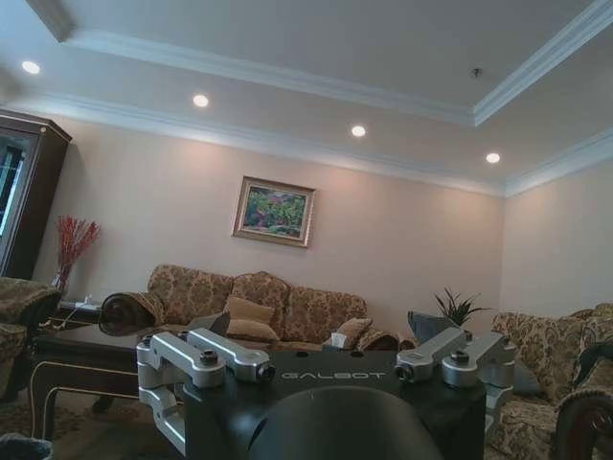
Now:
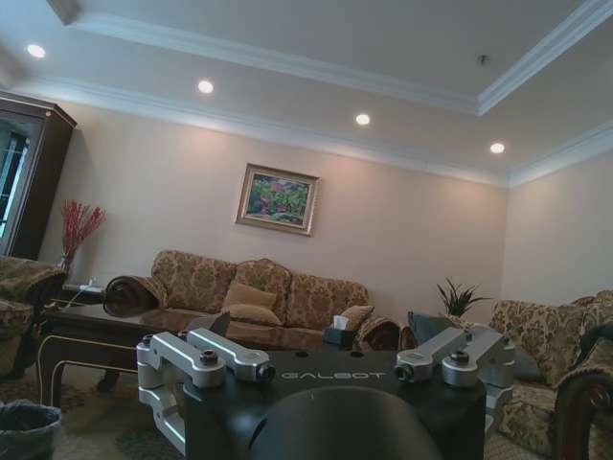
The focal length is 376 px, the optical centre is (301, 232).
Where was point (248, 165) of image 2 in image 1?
[244, 178]
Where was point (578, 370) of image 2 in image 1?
[579, 391]
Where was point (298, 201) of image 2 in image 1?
[295, 213]
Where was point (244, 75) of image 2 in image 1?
[239, 89]
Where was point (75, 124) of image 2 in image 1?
[70, 138]
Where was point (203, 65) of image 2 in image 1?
[198, 80]
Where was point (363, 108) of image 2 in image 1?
[359, 120]
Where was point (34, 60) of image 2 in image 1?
[29, 77]
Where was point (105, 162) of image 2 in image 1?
[101, 177]
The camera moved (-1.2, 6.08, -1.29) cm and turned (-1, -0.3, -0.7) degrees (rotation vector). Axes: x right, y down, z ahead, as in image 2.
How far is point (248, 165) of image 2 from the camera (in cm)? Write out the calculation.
Match in image 1: (244, 178)
Lens distortion: small
Without the rotation = (244, 178) rotated by (1, 0.3, 0.7) degrees = (247, 171)
Parallax in y = 171 - 165 = 6 px, too small to triangulate
Depth: about 396.9 cm
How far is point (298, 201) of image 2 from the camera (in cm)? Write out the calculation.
Match in image 1: (295, 213)
Lens distortion: small
Without the rotation = (295, 213) rotated by (1, 0.3, 0.7) degrees = (297, 206)
Parallax in y = 206 - 201 = 5 px, too small to triangulate
Depth: about 398.5 cm
